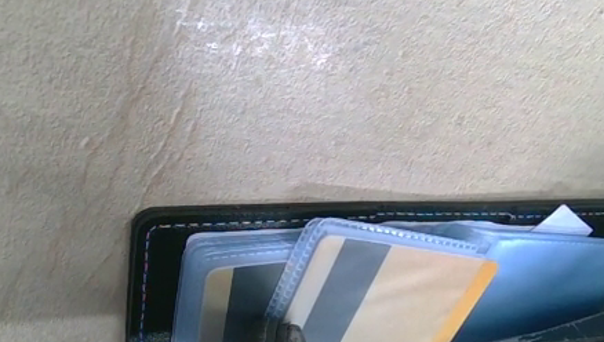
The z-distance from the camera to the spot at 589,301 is 7.6 inches.
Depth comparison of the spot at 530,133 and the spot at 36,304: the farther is the spot at 530,133.
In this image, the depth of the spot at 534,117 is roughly 5.9 inches.
